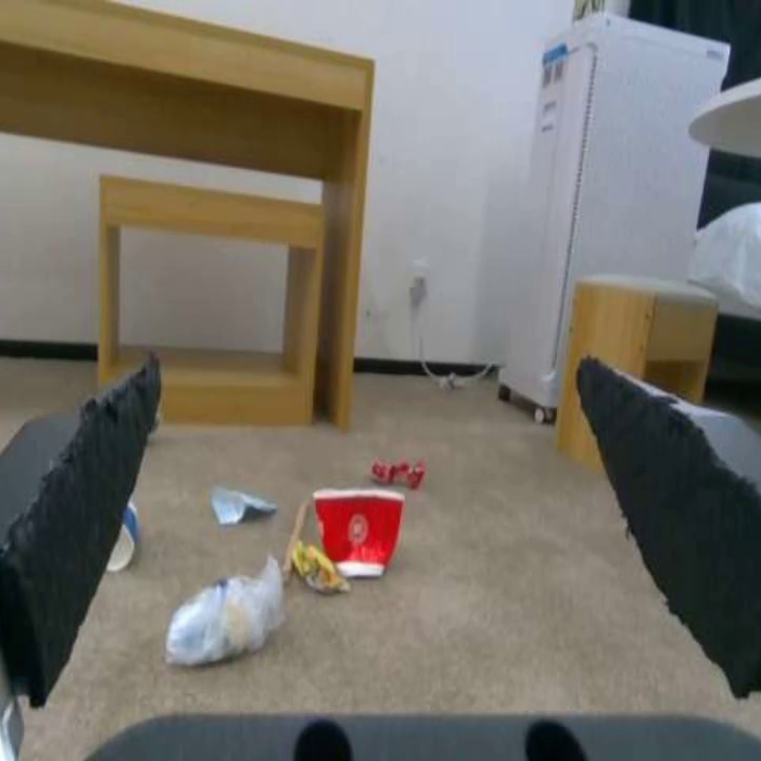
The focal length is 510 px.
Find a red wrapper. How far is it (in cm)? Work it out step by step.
Pixel: (358, 519)
Edge pixels: (321, 533), (398, 533)
Span in pixels = 398 − 321 = 77 px
Actual span ≈ 13.9 cm
Depth = focal length × actual span / span in pixels = 510 × 13.9 / 77 = 92.1 cm
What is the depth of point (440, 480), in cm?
126.9
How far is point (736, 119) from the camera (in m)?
1.151
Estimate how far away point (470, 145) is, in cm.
217.9
